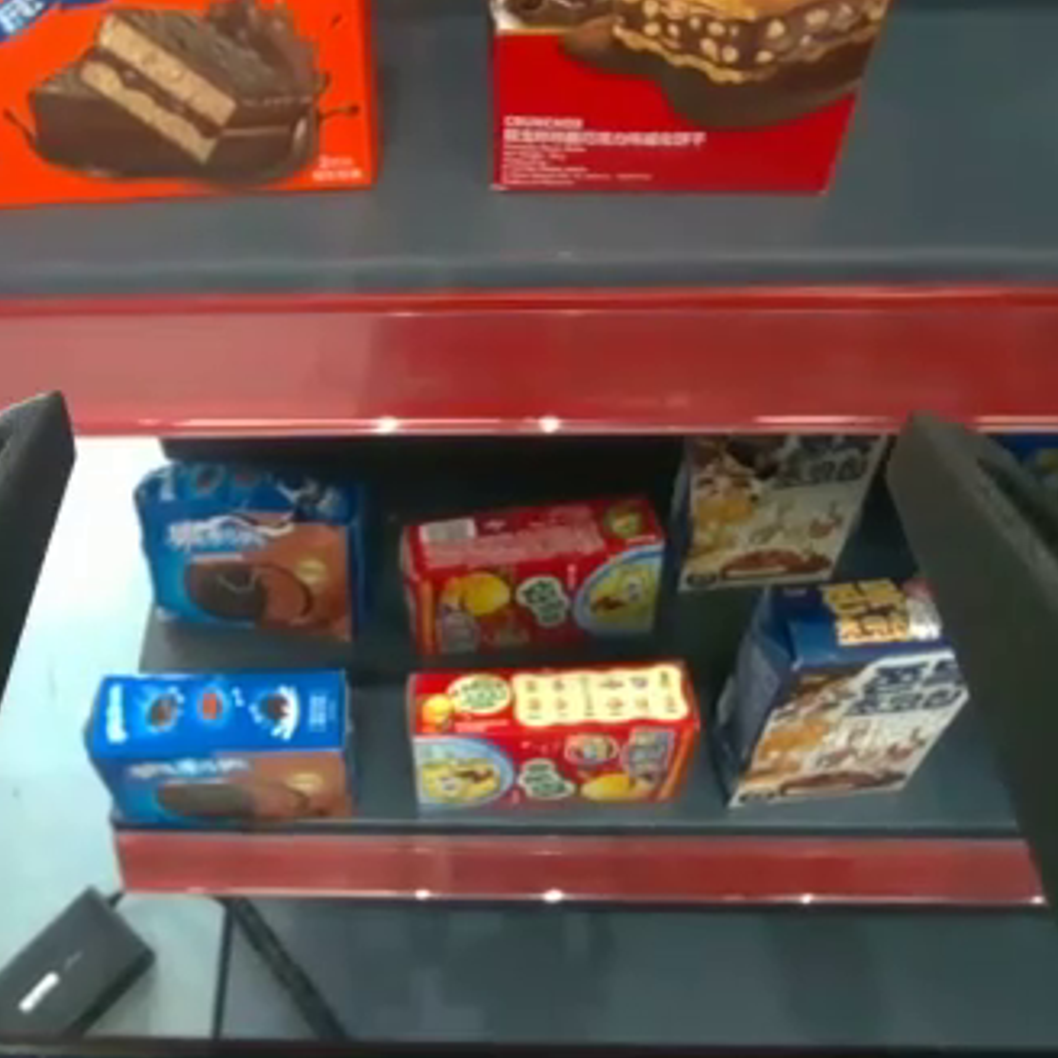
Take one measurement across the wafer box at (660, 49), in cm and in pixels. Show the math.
True size ≈ 9.3 cm
Endpoints: (495, 49), (872, 49)
Size in pixels = 872 - 495 = 377 px
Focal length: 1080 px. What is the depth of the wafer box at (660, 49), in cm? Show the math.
Depth = focal length × true size / size in pixels = 1080 × 9.3 / 377 = 26.6 cm
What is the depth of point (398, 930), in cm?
95.1
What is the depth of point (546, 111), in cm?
28.4
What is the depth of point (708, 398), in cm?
29.0
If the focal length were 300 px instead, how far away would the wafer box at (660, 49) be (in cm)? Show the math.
Depth = focal length × true size / size in pixels = 300 × 9.3 / 377 = 7.4 cm
